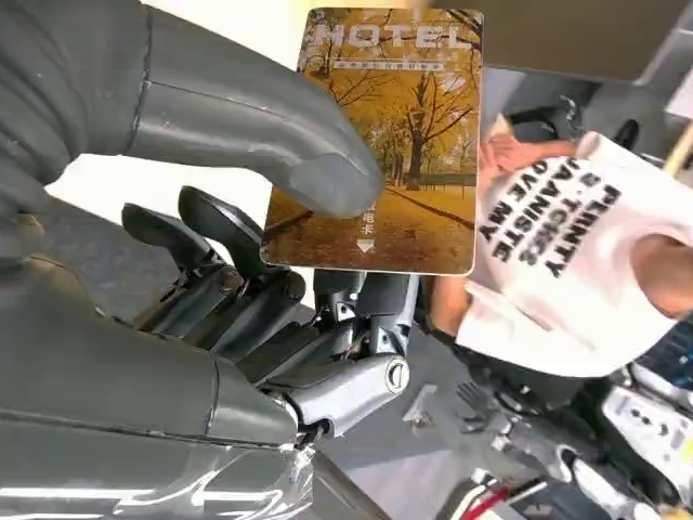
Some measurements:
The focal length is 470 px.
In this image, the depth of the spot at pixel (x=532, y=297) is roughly 94.7 centimeters.
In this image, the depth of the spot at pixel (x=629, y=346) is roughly 89.0 centimeters.
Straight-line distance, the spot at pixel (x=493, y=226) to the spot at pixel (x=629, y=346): 36.3 centimeters.
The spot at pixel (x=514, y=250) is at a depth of 98.8 centimeters.
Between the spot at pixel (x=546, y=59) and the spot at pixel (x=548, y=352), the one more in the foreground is the spot at pixel (x=546, y=59).
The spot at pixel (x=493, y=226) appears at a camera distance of 103.0 centimeters.
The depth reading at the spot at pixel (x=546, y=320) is 93.0 centimeters.
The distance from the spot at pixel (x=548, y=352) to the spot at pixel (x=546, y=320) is 6.5 centimeters.
